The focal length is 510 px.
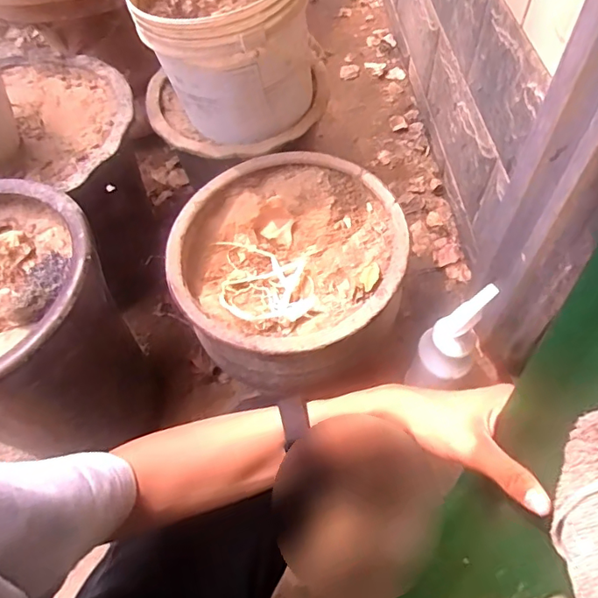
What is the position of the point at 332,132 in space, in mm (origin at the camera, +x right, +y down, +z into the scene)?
(86, -429, 1247)

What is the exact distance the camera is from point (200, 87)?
0.693m

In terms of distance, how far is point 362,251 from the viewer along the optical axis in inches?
27.88

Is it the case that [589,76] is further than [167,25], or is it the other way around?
[167,25]

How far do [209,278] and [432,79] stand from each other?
2.439 feet

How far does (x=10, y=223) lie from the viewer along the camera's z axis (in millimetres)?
644

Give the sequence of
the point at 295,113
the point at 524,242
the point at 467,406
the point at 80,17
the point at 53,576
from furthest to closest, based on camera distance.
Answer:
1. the point at 80,17
2. the point at 295,113
3. the point at 524,242
4. the point at 467,406
5. the point at 53,576

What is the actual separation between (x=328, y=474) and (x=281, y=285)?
0.837 feet

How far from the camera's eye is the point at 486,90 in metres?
0.821

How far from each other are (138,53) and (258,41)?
1.648ft

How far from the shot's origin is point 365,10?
1522 millimetres

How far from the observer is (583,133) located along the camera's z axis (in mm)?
520

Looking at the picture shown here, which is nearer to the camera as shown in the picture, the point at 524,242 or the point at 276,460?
the point at 276,460

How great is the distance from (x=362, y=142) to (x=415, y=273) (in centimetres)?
39.4

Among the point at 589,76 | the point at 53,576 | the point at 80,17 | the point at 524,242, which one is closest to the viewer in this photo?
the point at 53,576

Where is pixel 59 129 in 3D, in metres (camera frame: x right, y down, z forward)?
(-0.390, -0.281, 0.808)

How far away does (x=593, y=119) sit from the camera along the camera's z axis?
500mm

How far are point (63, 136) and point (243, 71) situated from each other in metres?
0.327

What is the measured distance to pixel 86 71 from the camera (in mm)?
859

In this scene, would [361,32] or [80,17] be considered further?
[361,32]

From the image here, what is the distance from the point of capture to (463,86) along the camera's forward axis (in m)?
0.939

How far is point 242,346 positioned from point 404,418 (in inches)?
9.48

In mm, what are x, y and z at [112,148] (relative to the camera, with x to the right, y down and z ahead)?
(-278, -230, 744)
